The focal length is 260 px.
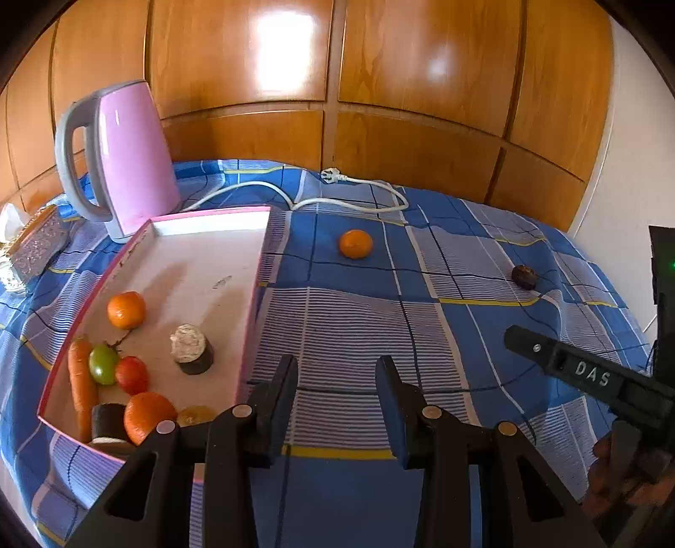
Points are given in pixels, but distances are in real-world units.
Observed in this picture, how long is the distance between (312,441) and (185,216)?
309mm

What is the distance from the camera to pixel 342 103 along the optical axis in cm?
38.8

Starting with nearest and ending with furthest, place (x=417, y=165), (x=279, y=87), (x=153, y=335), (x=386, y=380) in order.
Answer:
(x=386, y=380) < (x=153, y=335) < (x=279, y=87) < (x=417, y=165)

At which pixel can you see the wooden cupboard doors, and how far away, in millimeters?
(380, 84), 355 millimeters

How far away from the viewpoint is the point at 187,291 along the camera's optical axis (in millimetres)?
232

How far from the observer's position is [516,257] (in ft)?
1.162

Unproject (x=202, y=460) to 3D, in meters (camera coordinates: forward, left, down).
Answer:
(0.062, 0.042, 0.054)

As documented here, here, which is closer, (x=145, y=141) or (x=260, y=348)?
(x=260, y=348)

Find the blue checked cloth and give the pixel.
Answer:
(422, 321)

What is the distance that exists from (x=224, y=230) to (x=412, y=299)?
0.245 metres

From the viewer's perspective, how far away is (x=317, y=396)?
173 millimetres

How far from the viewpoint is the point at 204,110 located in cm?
36.5

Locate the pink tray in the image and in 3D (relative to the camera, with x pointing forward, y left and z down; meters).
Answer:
(203,270), at (0.256, 0.144, -0.024)

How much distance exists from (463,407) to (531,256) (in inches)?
13.70

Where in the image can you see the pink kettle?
(127, 156)

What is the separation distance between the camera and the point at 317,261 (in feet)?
0.946

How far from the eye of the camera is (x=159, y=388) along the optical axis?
155 millimetres

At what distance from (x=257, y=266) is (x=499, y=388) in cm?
24.1

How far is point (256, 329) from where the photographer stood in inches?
8.31

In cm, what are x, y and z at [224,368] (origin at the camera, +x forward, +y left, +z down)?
(17.8, 8.4, 5.7)

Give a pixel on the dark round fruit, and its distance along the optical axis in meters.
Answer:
(524,277), 0.290 meters
